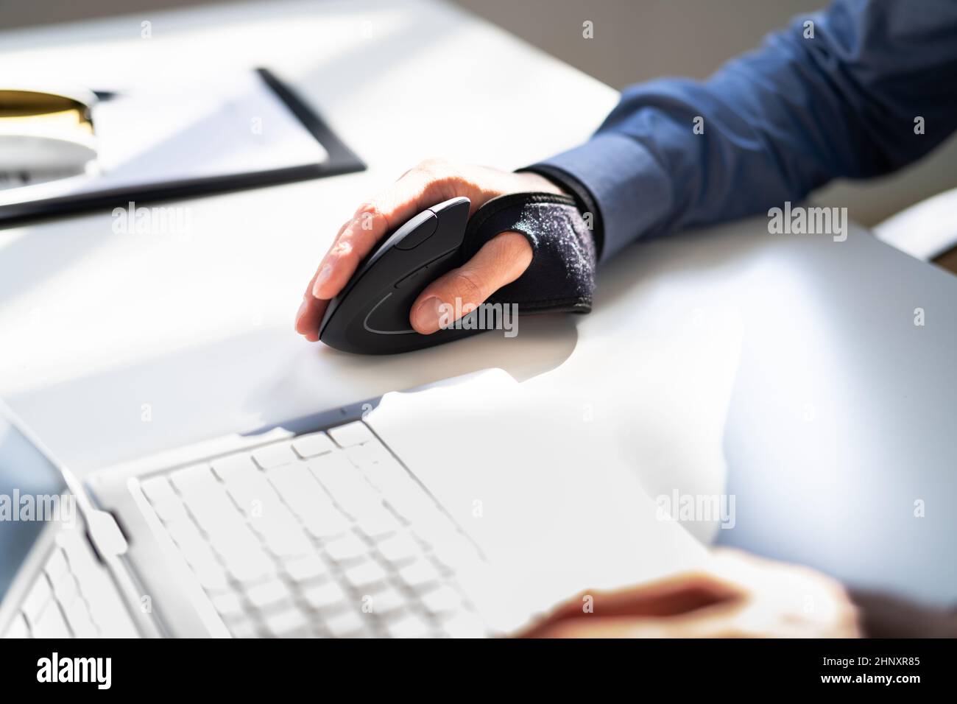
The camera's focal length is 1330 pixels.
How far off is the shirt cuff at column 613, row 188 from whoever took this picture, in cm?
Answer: 76.9 cm
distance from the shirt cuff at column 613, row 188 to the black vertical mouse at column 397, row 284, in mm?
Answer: 175 mm
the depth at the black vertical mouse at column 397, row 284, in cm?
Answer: 65.6 cm
